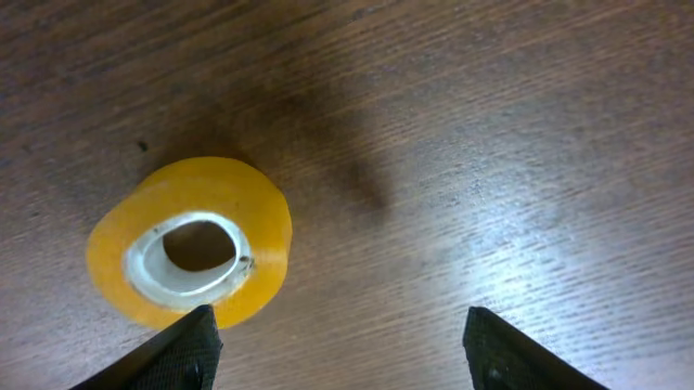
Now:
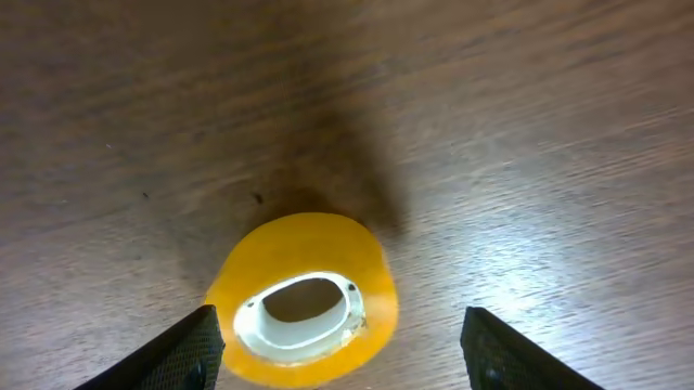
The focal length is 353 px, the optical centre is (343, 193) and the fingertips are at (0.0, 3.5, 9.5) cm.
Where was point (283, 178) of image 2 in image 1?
[164, 121]
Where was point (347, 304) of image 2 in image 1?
[237, 249]
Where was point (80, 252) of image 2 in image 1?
out of view
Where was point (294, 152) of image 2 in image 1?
[169, 91]
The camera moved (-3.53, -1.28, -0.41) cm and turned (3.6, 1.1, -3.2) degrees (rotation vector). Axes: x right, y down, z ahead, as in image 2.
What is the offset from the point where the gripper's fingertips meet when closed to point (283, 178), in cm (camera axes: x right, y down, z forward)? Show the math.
Same point in image 1: (164, 121)
Lens distortion: small
Corrected for the turn = (164, 121) rotated by (-3.6, -1.1, 3.2) degrees = (161, 133)
Parallax in x = 161 - 283 = -122 px
Pixels from centre = 161 - 343 = -182 px
Depth = (focal length * move right - pixels from centre * move ahead) / parallax = (353 * (-3.53) - (-182) * (-0.41)) / (-122) = (-1246.09 - 74.62) / (-122) = -1320.71 / (-122) = 10.8 cm
Right of the camera = (x - centre x) * depth / focal length = (283 - 343) * 10.8 / 353 = -1.8 cm
Down from the camera = (y - centre y) * depth / focal length = (178 - 193) * 10.8 / 353 = -0.5 cm
From the fingertips = (right, down, depth) - fingertips = (-1.8, -0.5, 10.8) - (0.0, 3.5, 9.5) = (-1.8, -4.0, 1.3) cm
Between the fingers? no
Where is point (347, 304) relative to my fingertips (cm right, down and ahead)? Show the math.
Same point in image 1: (237, 249)
Lens distortion: small
Corrected for the turn = (237, 249) rotated by (-3.6, -1.1, 3.2) degrees = (225, 266)
Parallax in x = 225 - 347 = -122 px
Pixels from centre = 225 - 343 = -118 px
Depth = (focal length * move right - pixels from centre * move ahead) / parallax = (353 * (-3.53) - (-118) * (-0.41)) / (-122) = (-1246.09 - 48.38) / (-122) = -1294.47 / (-122) = 10.6 cm
Right of the camera = (x - centre x) * depth / focal length = (347 - 343) * 10.6 / 353 = 0.1 cm
Down from the camera = (y - centre y) * depth / focal length = (304 - 193) * 10.6 / 353 = 3.3 cm
From the fingertips = (right, down, depth) - fingertips = (0.1, 3.3, 10.6) - (0.0, 3.5, 9.5) = (0.1, -0.2, 1.1) cm
Between the fingers? maybe
